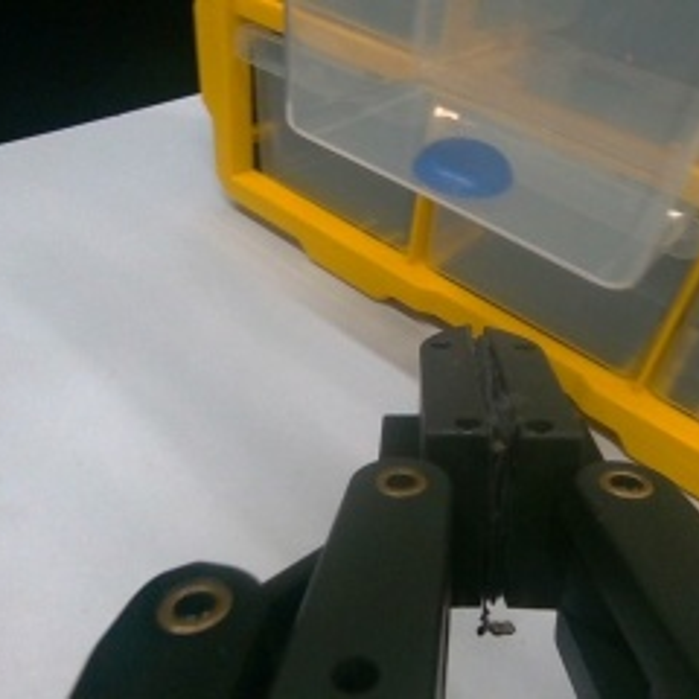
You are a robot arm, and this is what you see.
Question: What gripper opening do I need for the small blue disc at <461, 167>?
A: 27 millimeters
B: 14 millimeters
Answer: B

